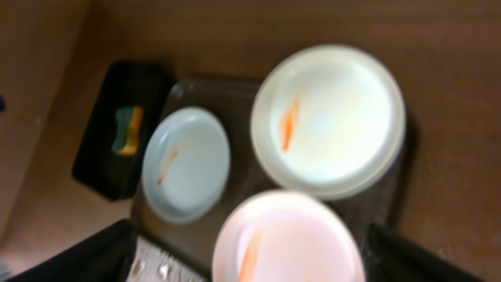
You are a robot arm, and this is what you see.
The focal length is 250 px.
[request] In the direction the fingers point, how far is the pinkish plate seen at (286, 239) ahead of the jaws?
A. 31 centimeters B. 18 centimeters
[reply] B.
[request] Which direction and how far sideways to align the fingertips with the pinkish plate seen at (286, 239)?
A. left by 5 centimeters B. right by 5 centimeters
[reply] B.
